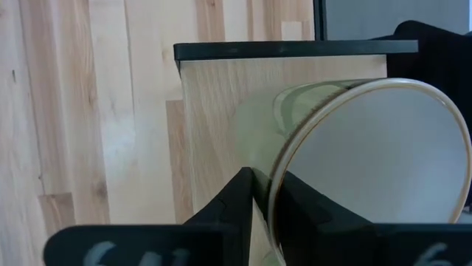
to get to the cream-white mug @ x=369, y=148, which way does the gripper go and how far on each axis
I need it in cm. Format: JSON Count right and up and forward as positive.
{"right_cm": 5.8, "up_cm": 0.7, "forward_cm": 1.8}
